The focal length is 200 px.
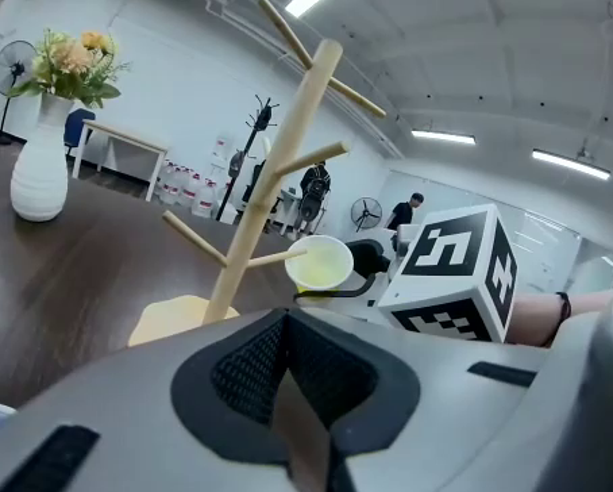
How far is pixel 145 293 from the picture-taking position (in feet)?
0.73

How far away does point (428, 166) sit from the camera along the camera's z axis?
413.6 cm

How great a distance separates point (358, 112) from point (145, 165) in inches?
145.76

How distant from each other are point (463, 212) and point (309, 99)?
14.2cm

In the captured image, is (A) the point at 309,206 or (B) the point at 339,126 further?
(B) the point at 339,126

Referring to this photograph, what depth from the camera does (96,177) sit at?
171.9 centimetres

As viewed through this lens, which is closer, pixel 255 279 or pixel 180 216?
pixel 255 279

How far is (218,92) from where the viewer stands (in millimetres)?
2266

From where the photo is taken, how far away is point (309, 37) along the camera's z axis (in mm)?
2277

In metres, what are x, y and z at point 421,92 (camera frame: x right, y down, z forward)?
(2.342, -2.822, 3.023)

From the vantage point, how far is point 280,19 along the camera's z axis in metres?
0.09

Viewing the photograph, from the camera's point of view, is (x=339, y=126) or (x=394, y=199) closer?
(x=339, y=126)

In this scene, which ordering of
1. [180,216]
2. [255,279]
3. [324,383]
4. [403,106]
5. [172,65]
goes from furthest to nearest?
[403,106] > [172,65] > [180,216] > [255,279] > [324,383]

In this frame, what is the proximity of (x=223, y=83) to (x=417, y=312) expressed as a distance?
344.3 cm

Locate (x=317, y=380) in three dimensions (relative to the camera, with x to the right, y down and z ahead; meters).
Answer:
(0.006, 0.060, 0.087)

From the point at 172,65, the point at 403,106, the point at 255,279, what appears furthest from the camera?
the point at 403,106

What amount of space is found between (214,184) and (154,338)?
261.8 cm

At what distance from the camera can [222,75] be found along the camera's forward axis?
7.094 feet

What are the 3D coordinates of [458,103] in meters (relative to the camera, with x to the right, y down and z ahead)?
(2.899, -2.438, 2.761)

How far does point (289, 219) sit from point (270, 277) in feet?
10.49

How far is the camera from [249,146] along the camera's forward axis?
6.419 ft

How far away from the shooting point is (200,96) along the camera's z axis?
2169 mm

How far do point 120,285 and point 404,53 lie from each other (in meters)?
3.87
